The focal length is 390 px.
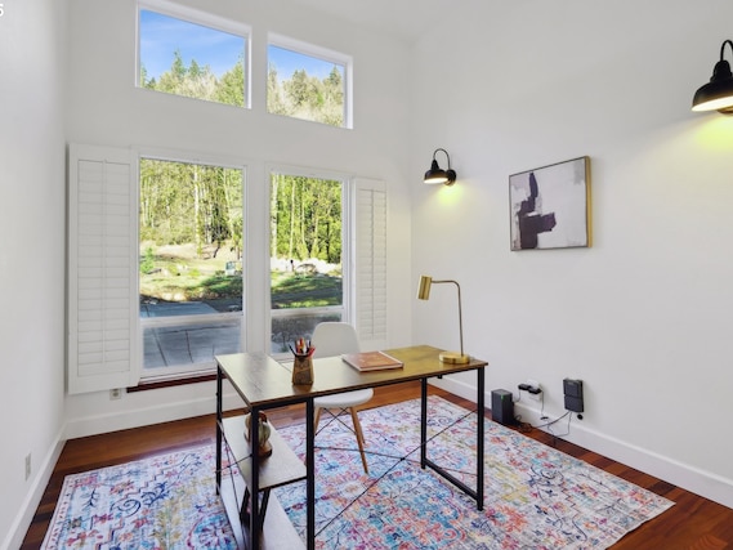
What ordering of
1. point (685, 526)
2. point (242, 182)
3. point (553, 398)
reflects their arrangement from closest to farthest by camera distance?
point (685, 526), point (553, 398), point (242, 182)

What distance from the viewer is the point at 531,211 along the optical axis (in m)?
3.08

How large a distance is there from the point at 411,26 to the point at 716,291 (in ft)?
12.0

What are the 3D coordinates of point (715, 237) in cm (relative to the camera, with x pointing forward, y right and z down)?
(215, 189, -20)

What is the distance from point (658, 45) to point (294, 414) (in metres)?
3.61

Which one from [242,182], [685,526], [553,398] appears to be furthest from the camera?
[242,182]

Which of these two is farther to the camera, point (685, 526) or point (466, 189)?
point (466, 189)

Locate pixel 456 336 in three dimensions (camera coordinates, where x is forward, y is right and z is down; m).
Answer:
(3.80, 0.87, 0.60)

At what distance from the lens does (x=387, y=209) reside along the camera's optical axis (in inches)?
170

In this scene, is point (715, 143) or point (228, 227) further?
point (228, 227)

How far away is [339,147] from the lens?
4.01 metres

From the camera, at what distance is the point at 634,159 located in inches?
97.7

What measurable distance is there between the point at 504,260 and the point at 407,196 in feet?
5.07

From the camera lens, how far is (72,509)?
6.53ft

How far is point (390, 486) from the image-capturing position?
2.26m

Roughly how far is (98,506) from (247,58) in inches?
142

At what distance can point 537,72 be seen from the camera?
121 inches

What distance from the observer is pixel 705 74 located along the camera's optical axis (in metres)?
2.18

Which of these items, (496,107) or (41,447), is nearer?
(41,447)

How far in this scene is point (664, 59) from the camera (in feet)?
7.68

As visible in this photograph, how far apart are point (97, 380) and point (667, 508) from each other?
3712mm

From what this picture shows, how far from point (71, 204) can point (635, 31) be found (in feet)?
13.0

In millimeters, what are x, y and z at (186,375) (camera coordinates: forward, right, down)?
(3290, -1556, 863)
